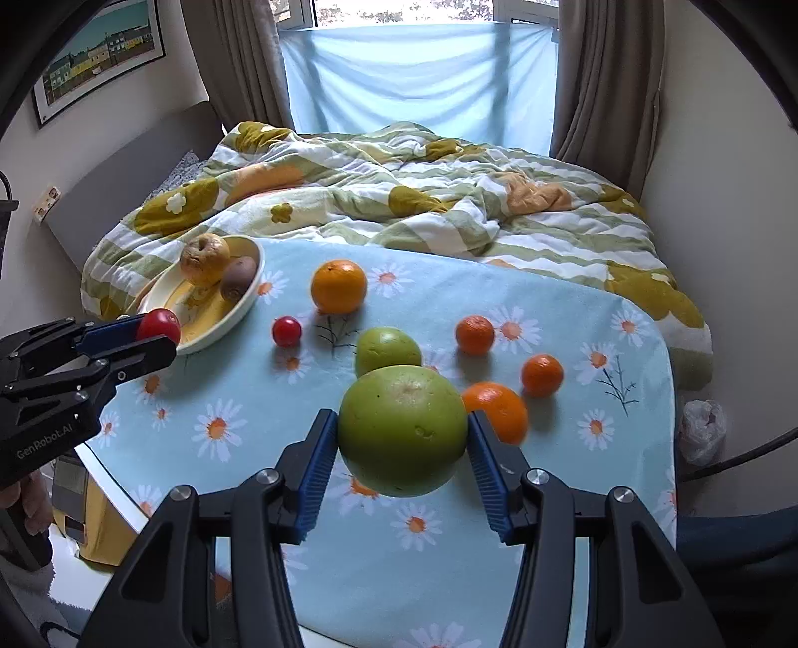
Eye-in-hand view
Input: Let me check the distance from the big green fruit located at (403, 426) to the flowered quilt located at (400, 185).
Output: 763 mm
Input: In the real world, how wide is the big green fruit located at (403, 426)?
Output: 47 mm
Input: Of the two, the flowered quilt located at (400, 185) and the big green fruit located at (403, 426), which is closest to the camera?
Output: The big green fruit
